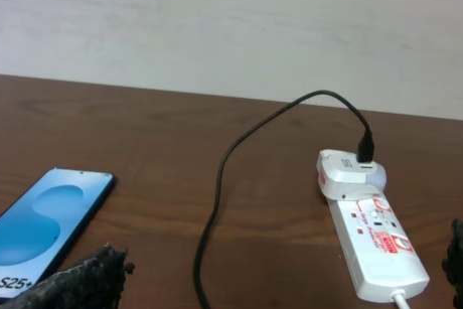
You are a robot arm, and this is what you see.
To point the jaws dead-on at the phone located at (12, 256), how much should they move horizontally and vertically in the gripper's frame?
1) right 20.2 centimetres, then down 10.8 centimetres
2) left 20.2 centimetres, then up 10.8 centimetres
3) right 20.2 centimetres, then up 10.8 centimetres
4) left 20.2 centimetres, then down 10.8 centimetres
4
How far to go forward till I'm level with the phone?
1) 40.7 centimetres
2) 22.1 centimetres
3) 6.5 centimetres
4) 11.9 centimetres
4
